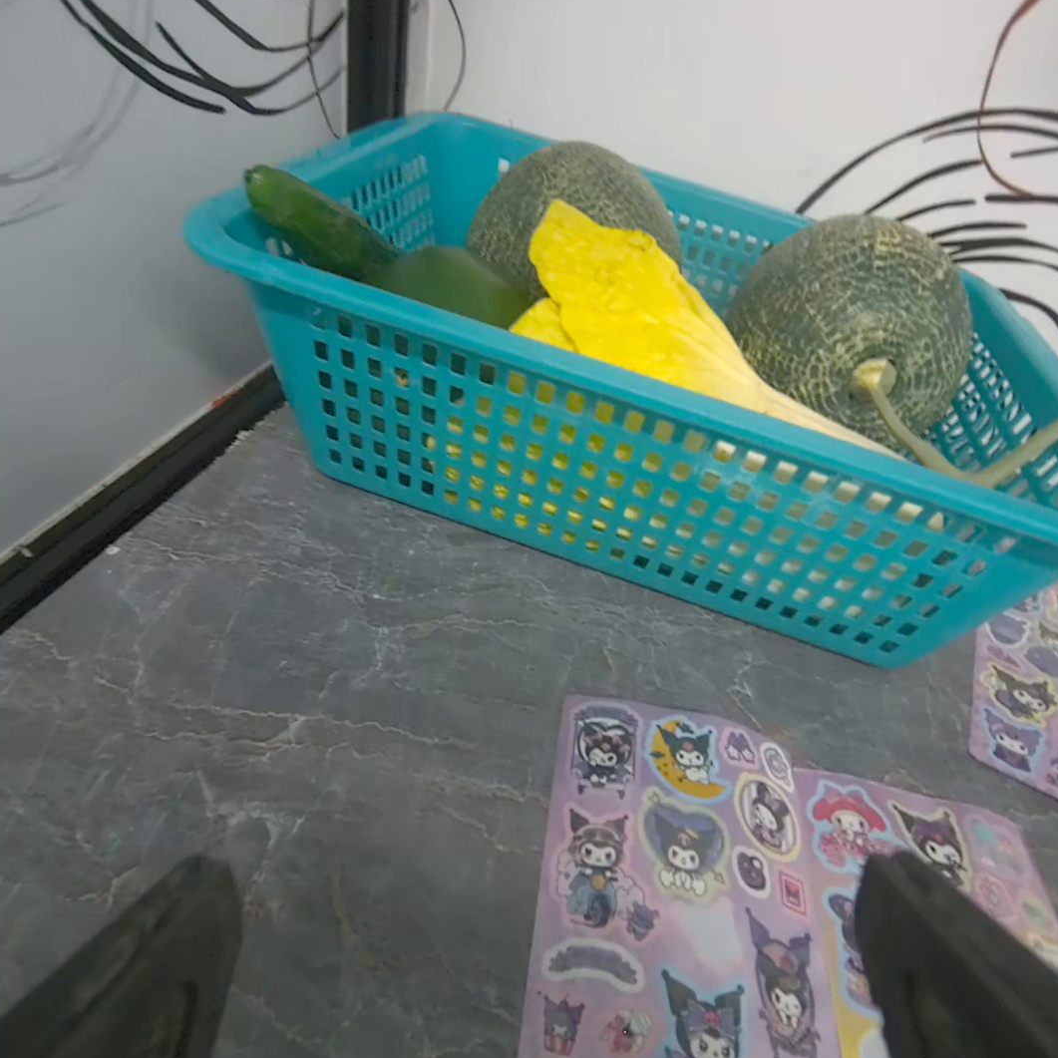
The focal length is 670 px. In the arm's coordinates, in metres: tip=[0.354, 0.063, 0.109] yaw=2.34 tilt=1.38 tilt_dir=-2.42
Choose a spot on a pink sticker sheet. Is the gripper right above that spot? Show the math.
Pink sticker sheet: pixel (700, 988)
Where the gripper would land: below the picture
Error right in the picture ≈ 0.065 m
Error up in the picture ≈ 0.024 m
Picture right, in the arm's axes = (cos(yaw), sin(yaw)) = (cos(2.34), sin(2.34)) = (-0.696, 0.718)
Picture up, in the arm's axes = (-sin(yaw), cos(yaw)) = (-0.718, -0.696)
Move = error right · picture right + error up · picture up = 0.065 · (-0.696, 0.718) + 0.024 · (-0.718, -0.696) = (-0.062, 0.030) m
New position = tip + move = (0.354, 0.063) + (-0.062, 0.030) = (0.292, 0.093) m
Distance to move = √((-0.062)² + 0.030²) = 0.069 m
Lined up (within 0.02 m)? 0.069 ≥ 0.02, so no
